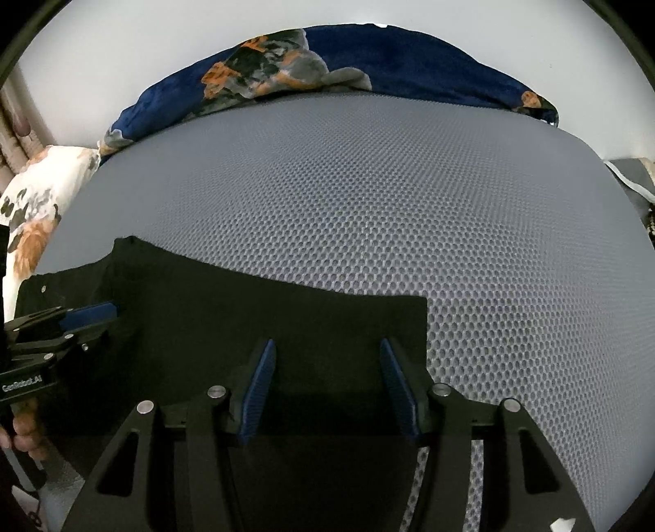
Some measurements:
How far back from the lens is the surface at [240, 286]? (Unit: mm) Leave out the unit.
157
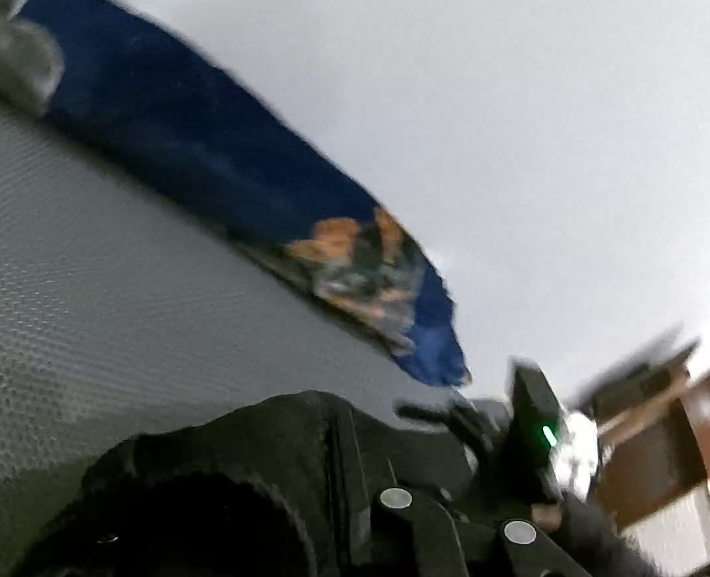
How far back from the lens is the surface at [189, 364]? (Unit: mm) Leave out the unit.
254
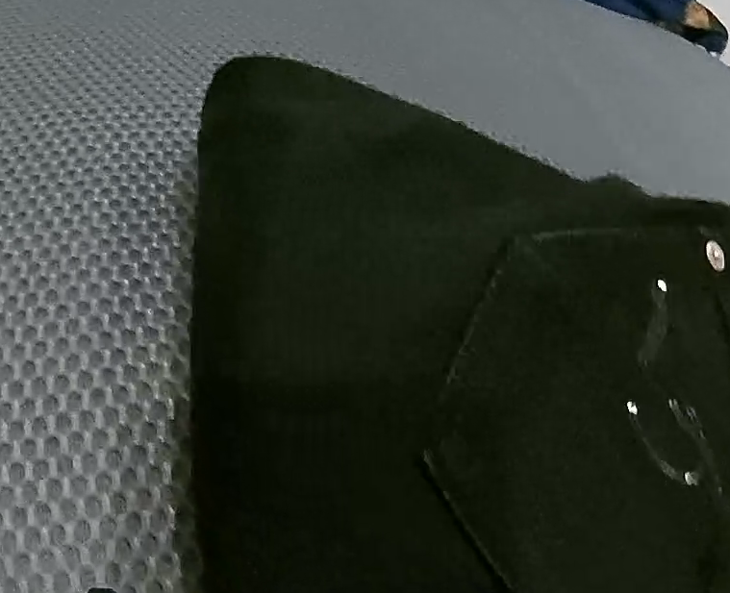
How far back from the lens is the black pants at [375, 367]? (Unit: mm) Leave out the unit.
146
